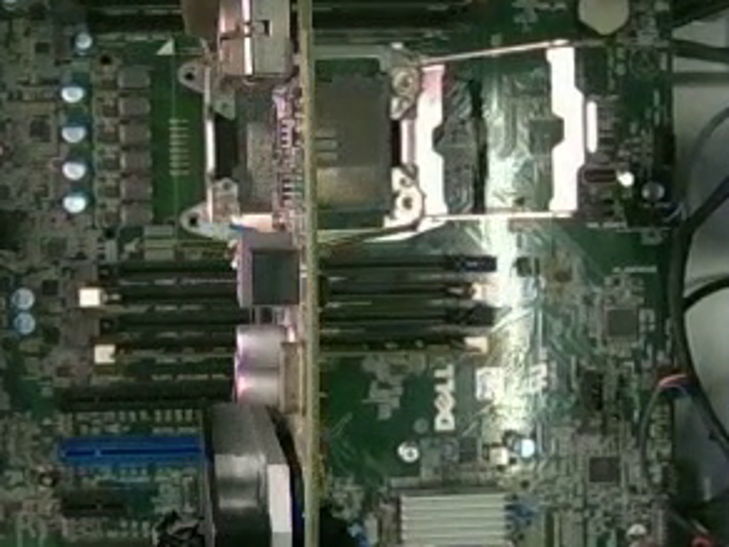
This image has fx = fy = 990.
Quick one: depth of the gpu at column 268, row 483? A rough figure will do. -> About 13 cm.
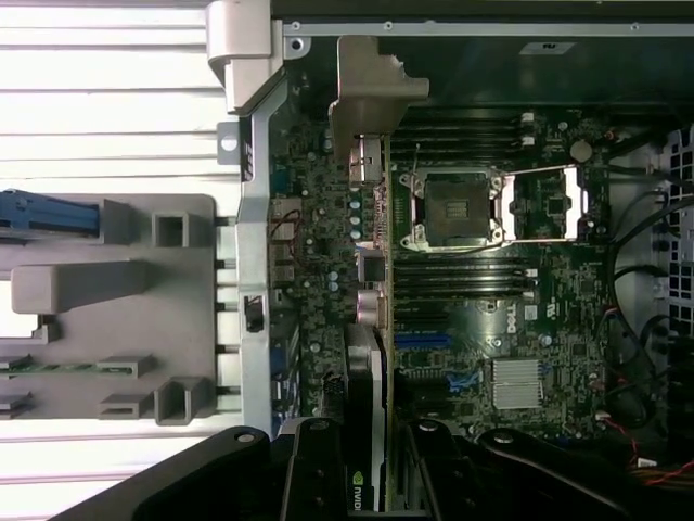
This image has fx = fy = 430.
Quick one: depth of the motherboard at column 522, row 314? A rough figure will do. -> About 39 cm.
